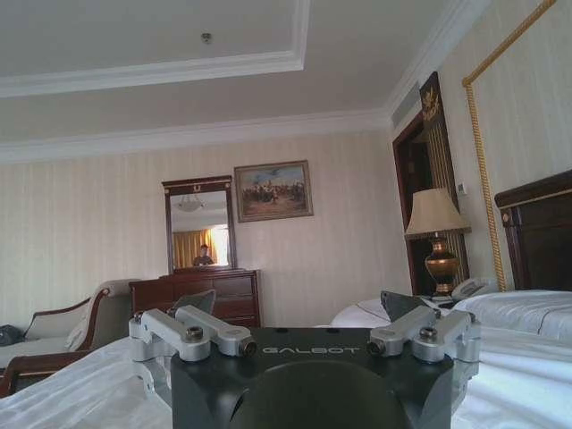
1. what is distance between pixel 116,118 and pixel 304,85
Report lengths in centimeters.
181.0 centimeters
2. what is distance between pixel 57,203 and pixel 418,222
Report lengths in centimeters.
350.6 centimeters
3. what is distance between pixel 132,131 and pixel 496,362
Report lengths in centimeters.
376.6 centimeters
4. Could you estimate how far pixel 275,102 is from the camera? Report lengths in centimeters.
334.4 centimeters
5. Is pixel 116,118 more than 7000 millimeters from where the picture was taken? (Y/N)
N
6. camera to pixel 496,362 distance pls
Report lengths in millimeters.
594 millimeters
